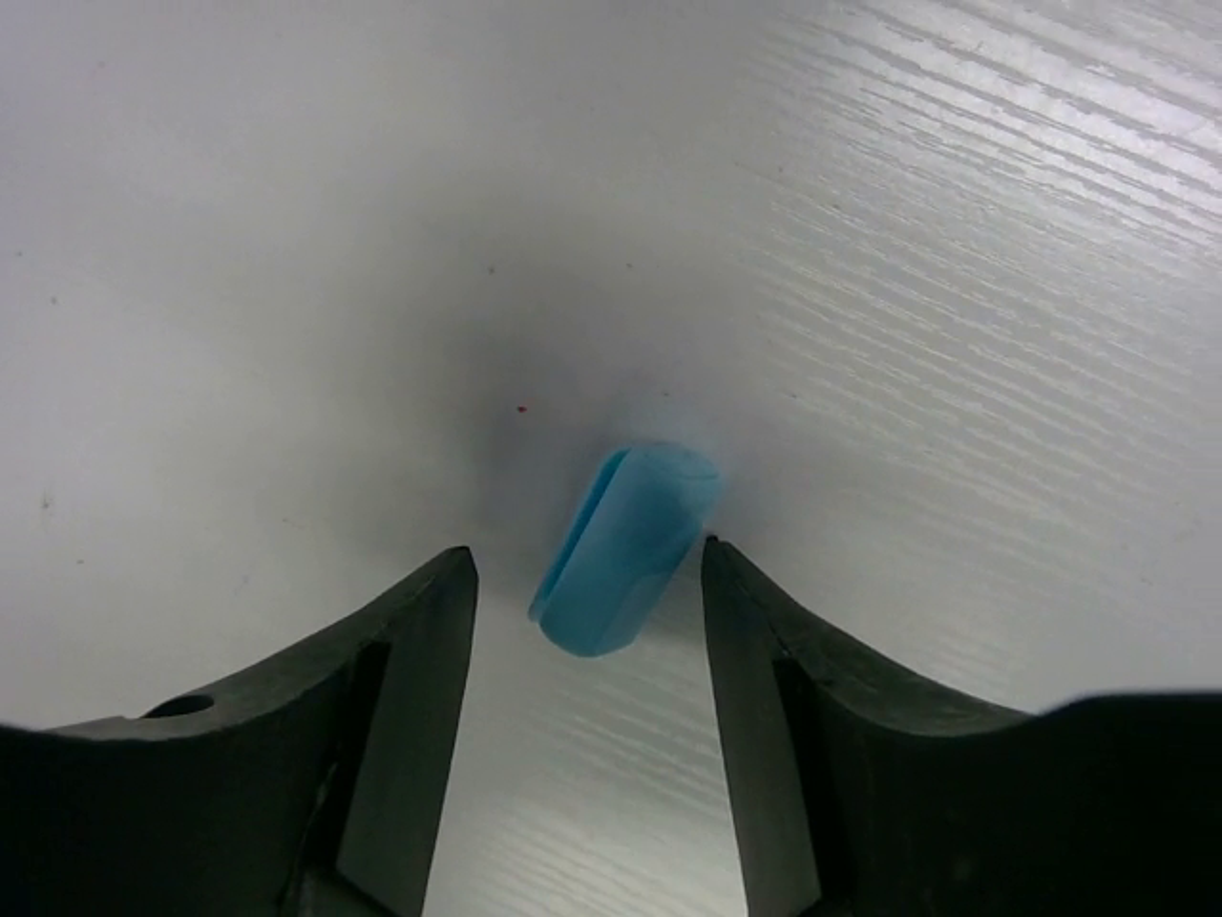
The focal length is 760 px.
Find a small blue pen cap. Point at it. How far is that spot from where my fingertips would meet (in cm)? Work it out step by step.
Where the fingertips would meet: at (588, 561), depth ≈ 14.9 cm
Small blue pen cap: at (652, 497), depth ≈ 13.9 cm
Ahead = object depth - fingertip depth = 13.9 - 14.9 = -1.0 cm
Right of the fingertips ≈ 1.2 cm
Down from the fingertips ≈ -1.3 cm
Straight-line distance = √(ahead² + right² + down²) = √((-1.0)² + 1.2² + (-1.3)²) = 2.0 cm
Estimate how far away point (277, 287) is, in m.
0.149
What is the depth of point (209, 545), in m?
0.170
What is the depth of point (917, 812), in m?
0.052
